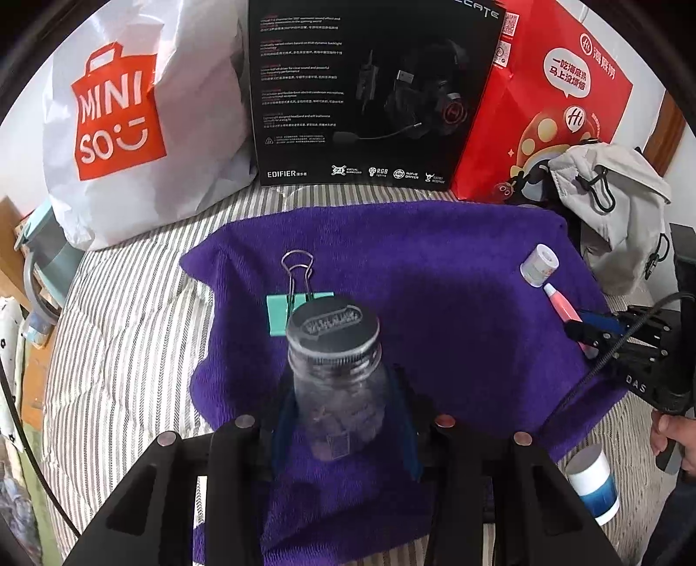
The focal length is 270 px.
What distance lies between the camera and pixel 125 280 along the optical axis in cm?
18.4

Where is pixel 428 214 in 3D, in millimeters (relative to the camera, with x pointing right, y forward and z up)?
(68, 200, 70)

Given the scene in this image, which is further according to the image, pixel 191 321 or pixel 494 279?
pixel 494 279

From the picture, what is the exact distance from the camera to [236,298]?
0.15 m

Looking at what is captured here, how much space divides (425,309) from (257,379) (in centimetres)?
12.2

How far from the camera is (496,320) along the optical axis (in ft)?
0.61

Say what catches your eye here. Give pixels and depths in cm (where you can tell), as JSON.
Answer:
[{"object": "purple towel", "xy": [435, 279], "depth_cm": 20.0}, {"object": "red bag", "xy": [557, 100]}, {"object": "black headset box", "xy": [370, 96], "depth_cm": 17.8}, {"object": "clear candy bottle", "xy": [337, 388]}, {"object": "blue-and-white cylinder", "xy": [594, 486]}, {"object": "teal binder clip", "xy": [279, 311], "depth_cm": 15.9}]

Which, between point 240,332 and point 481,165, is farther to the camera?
point 481,165

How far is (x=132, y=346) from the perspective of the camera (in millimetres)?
157

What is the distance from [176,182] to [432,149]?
240 mm

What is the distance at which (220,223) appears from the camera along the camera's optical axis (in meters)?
0.22

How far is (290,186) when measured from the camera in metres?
0.26

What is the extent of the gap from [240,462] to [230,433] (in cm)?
1.1

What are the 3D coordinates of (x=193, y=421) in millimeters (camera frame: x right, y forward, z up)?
(-95, 138, -76)

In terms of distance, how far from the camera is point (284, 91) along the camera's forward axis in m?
0.17

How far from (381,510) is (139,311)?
0.736 ft

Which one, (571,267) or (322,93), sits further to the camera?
(571,267)

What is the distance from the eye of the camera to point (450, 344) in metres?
0.17
